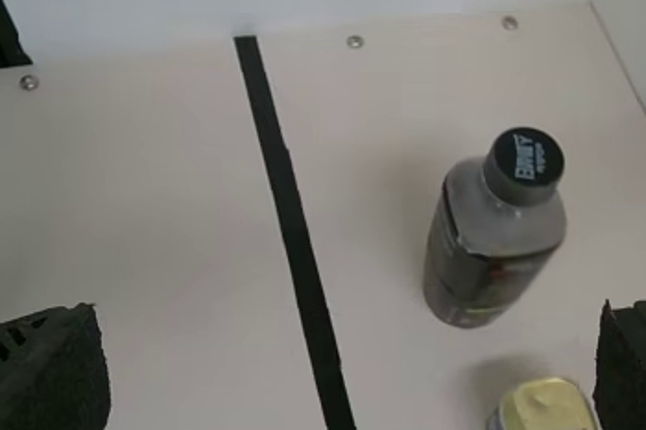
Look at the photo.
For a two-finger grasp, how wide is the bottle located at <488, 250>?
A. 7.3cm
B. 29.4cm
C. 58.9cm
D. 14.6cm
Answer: A
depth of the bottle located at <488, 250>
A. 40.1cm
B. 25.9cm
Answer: A
